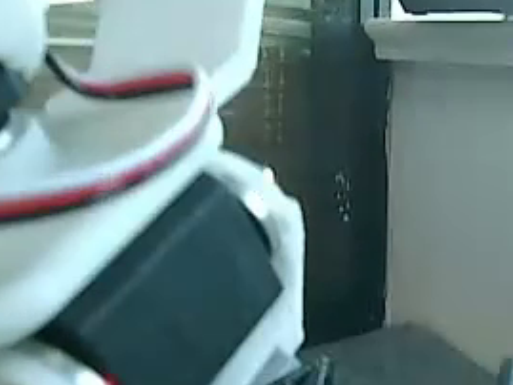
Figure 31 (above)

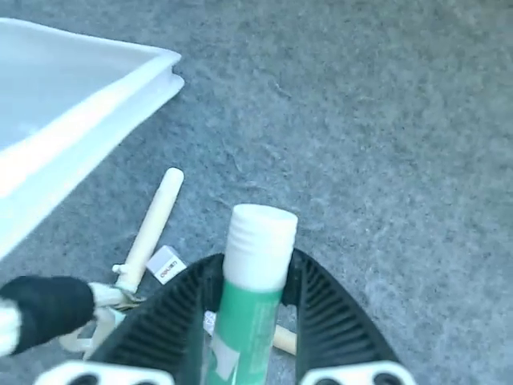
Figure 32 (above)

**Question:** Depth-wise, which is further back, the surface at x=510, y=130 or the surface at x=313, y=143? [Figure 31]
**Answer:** surface at x=313, y=143

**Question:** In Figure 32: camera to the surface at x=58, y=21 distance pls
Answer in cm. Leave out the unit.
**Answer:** 24.7

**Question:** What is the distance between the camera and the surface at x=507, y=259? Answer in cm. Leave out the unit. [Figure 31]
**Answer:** 62.2

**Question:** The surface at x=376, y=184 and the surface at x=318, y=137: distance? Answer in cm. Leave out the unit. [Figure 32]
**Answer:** 4.6

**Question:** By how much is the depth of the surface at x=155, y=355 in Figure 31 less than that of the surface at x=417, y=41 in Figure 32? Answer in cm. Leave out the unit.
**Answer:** 11.3

